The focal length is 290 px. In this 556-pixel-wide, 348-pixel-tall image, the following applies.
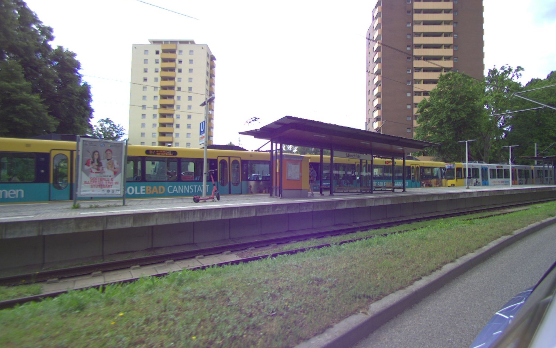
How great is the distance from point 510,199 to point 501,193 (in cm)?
378

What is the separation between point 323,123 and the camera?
1254 cm

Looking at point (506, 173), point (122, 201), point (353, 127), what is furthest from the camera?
point (506, 173)

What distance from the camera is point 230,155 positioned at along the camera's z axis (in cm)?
1613

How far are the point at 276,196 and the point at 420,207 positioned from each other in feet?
26.7

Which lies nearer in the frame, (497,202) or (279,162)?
(279,162)

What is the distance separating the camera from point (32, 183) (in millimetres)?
11403

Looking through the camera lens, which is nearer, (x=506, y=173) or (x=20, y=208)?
(x=20, y=208)

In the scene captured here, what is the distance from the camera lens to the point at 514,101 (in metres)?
47.6

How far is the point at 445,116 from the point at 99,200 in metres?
42.6

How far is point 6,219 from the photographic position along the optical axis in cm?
616

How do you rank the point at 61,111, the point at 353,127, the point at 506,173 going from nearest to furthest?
the point at 353,127, the point at 61,111, the point at 506,173

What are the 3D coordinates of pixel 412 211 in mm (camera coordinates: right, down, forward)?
(7319, 2085, 15218)

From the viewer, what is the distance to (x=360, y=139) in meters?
15.0

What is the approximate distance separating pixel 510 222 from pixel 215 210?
8.06 meters

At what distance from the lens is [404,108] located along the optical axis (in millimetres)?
67978

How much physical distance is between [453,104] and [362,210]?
3422 cm

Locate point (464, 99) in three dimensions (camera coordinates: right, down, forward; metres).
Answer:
(26.64, -9.64, 40.21)

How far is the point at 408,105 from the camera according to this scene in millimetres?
67915

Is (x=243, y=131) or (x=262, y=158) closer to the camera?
(x=243, y=131)

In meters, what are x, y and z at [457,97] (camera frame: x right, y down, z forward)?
(25.45, -9.77, 40.01)

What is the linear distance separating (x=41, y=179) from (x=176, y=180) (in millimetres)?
5262

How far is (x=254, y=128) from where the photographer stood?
537 inches
